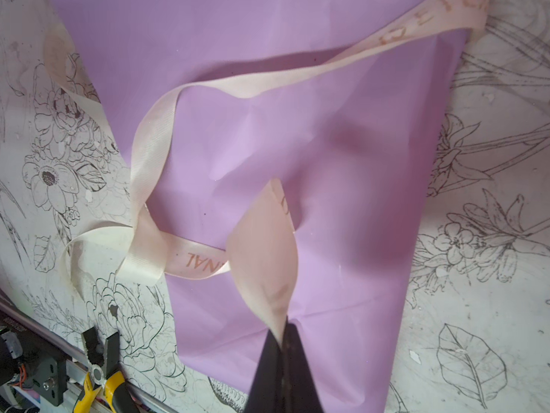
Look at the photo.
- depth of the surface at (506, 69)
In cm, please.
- 12.1 cm.
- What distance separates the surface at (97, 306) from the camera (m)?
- 0.286 m.
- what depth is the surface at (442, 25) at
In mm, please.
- Depth: 102 mm.
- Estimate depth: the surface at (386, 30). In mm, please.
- About 110 mm.
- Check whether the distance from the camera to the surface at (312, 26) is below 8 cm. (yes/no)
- no
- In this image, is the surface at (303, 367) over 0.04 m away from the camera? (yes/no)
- yes
